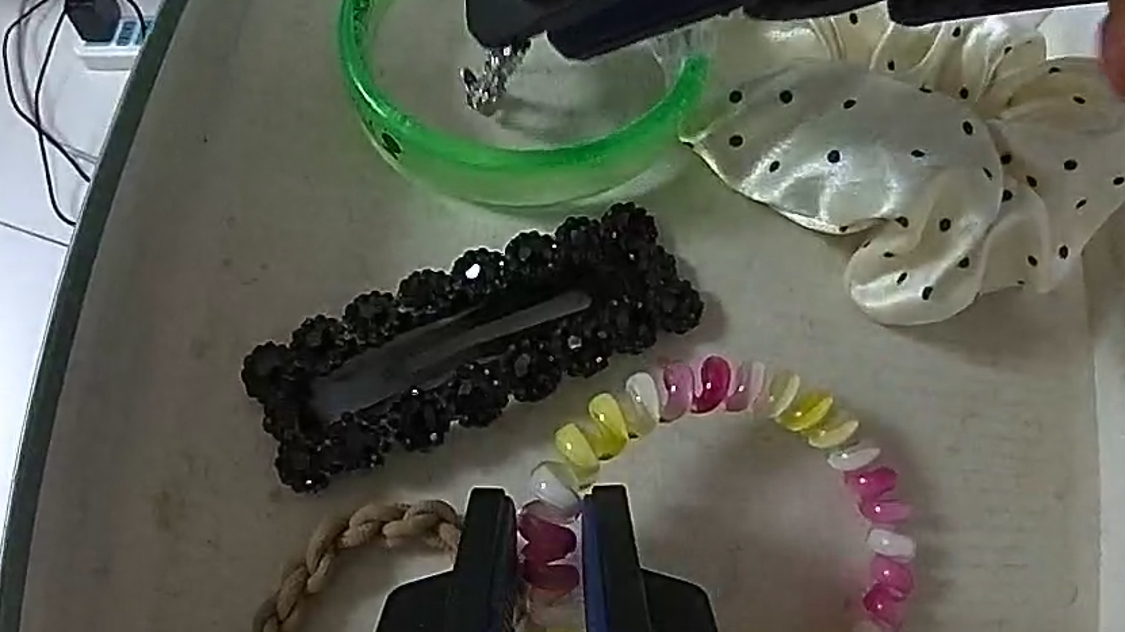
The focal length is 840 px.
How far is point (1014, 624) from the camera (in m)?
0.14
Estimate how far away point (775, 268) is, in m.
0.16
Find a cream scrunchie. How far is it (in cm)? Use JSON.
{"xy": [976, 159], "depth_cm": 13.6}
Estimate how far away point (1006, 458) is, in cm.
15.4
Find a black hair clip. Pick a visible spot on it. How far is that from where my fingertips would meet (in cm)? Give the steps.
Where the fingertips would meet: pixel (551, 515), depth ≈ 13.1 cm
Black hair clip: pixel (479, 334), depth ≈ 14.2 cm
Forward = object depth - fingertip depth = 14.2 - 13.1 = 1.1 cm
Right of the fingertips ≈ -1.2 cm
Down from the fingertips ≈ -2.8 cm
Straight-line distance = √(forward² + right² + down²) = √(1.1² + (-1.2)² + (-2.8)²) = 3.2 cm
